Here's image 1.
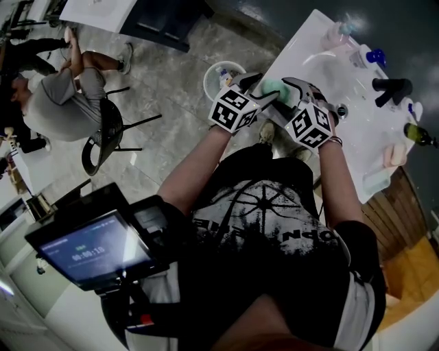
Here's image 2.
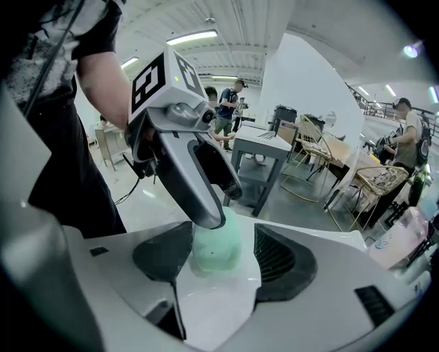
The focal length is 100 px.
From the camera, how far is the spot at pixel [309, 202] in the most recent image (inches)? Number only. 34.2
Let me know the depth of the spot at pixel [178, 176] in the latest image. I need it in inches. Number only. 4.0
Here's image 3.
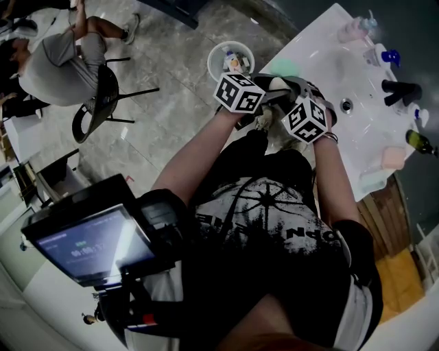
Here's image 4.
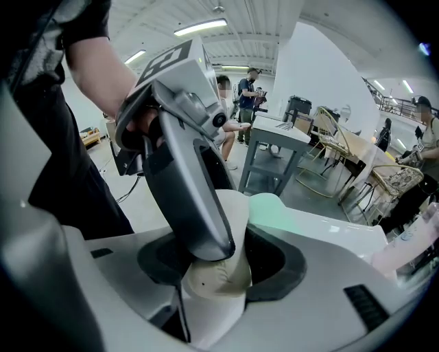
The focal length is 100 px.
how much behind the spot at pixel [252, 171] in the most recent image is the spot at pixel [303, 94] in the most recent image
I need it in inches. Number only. 36.3
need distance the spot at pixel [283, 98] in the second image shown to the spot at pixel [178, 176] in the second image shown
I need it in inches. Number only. 123.5
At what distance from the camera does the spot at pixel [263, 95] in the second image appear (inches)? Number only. 78.5
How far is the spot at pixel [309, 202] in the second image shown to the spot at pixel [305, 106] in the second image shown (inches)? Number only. 110.2
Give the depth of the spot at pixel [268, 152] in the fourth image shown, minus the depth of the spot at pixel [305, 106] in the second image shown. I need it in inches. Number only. -37.0
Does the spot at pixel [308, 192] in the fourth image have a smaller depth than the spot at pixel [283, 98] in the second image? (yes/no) yes
